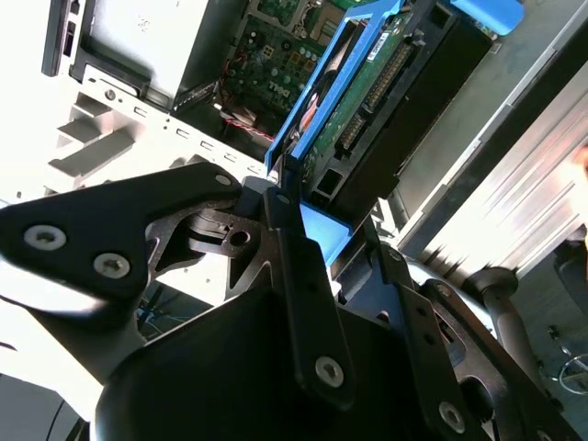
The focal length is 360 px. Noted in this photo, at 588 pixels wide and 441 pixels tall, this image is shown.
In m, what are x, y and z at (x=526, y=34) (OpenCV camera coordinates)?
(0.219, -0.172, 0.336)

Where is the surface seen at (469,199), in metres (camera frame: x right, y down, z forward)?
(0.244, -0.026, 0.498)

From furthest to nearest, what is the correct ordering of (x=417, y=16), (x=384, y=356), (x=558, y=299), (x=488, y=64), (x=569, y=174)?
1. (x=558, y=299)
2. (x=569, y=174)
3. (x=488, y=64)
4. (x=417, y=16)
5. (x=384, y=356)

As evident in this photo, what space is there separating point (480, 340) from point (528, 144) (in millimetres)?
444

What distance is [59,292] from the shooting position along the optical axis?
6.3 centimetres

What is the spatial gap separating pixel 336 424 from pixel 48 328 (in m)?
0.05

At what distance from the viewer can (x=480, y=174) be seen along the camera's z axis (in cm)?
29.7

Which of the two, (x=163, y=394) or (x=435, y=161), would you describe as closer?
(x=163, y=394)

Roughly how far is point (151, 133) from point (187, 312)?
1247 millimetres

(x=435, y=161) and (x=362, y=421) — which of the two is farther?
(x=435, y=161)

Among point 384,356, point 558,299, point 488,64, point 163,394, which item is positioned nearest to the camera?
point 163,394

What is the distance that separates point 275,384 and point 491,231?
533mm

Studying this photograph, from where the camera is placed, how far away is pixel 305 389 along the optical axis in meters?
0.06

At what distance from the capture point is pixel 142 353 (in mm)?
63

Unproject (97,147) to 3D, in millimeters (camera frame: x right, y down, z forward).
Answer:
(-236, -86, 436)

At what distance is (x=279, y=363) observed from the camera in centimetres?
7.1

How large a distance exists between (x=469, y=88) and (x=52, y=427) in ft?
4.36

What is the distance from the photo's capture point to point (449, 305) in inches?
4.61

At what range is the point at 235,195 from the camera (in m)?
0.11

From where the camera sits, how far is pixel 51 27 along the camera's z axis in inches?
10.64

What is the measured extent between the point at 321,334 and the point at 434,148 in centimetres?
38.0

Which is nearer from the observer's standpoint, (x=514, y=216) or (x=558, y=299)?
(x=514, y=216)

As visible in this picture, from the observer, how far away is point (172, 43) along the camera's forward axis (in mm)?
283
